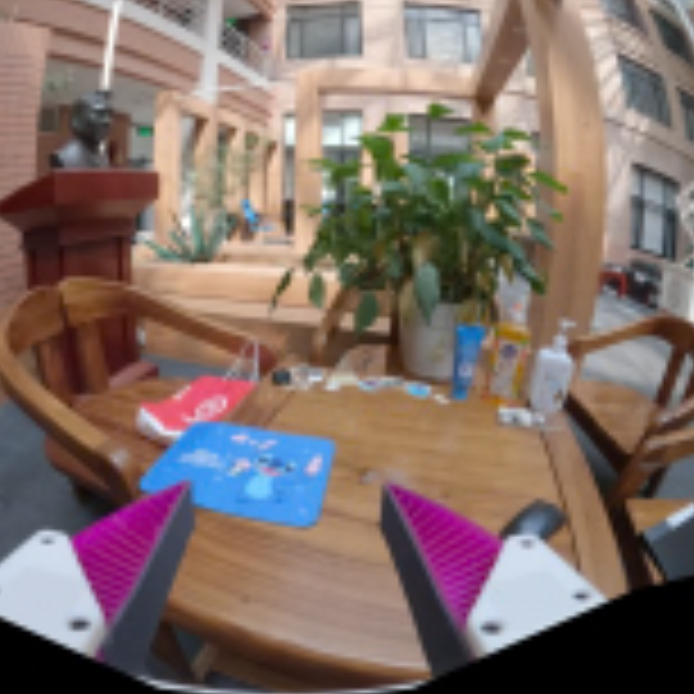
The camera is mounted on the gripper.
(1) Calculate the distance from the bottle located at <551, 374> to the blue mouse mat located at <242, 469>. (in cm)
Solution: Around 64.1 cm, point to point.
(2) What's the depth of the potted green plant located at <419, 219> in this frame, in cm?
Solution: Estimated at 116.2 cm.
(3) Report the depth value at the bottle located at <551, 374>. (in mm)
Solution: Maybe 767 mm.
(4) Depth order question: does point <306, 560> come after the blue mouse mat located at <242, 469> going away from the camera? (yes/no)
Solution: no
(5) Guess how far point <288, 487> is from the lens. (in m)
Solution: That's 0.527 m.
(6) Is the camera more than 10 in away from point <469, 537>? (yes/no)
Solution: no
